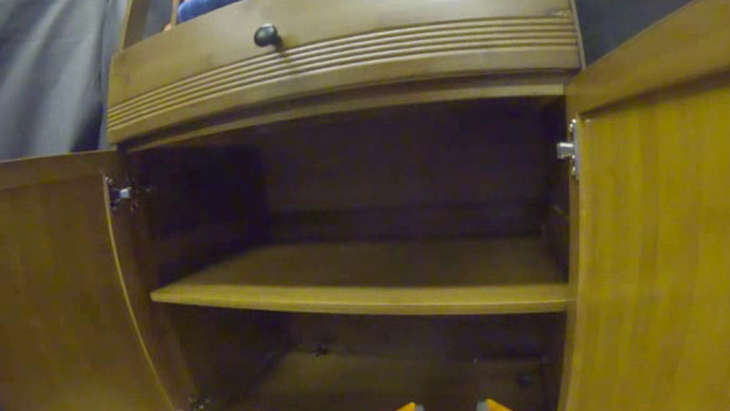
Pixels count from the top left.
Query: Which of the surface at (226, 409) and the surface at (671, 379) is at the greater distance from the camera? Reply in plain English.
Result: Depth comparison of the surface at (226, 409) and the surface at (671, 379): the farther is the surface at (226, 409).
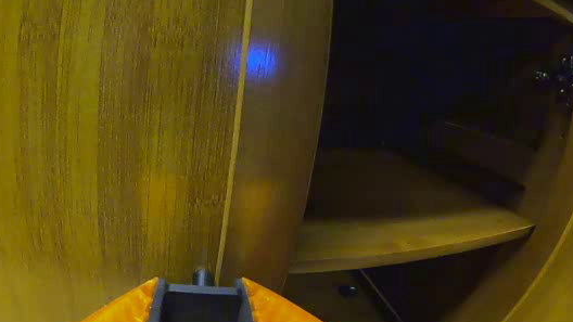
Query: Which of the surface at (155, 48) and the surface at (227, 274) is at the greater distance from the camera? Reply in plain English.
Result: Depth comparison of the surface at (155, 48) and the surface at (227, 274): the farther is the surface at (227, 274).
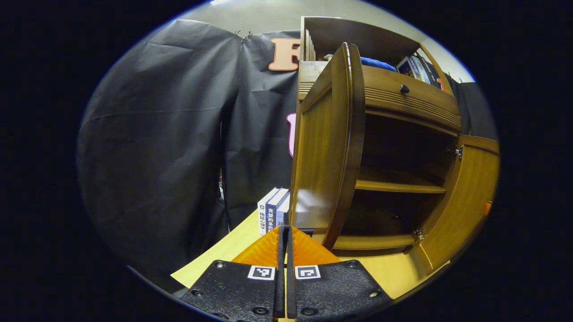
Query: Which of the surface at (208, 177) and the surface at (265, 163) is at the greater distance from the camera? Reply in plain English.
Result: Depth comparison of the surface at (208, 177) and the surface at (265, 163): the farther is the surface at (265, 163).
